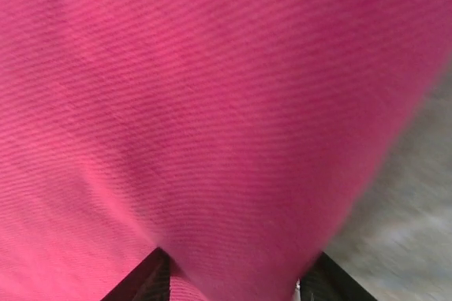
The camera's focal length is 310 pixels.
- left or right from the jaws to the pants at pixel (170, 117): Left.
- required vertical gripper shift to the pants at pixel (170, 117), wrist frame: Up by 45 millimetres.
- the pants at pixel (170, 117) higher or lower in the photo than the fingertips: Higher.
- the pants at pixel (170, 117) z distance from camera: 82 millimetres.
